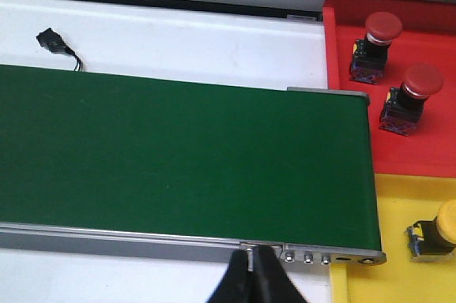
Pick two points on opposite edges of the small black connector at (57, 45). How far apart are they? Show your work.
Actual size ≈ 6.4 cm
Edge pixels: (40, 32), (83, 65)
Size in the image = √((83 - 40)² + (65 - 32)²) = 54 px
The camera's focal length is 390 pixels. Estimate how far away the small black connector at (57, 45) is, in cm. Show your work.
Distance from the camera = focal length · actual size / size in the image = 390 · 6.4 / 54 = 46.2 cm
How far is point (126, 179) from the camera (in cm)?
31.5
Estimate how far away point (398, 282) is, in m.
0.356
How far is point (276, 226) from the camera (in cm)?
30.5
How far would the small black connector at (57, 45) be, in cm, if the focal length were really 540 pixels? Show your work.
Distance from the camera = focal length · actual size / size in the image = 540 · 6.4 / 54 = 64.0 cm
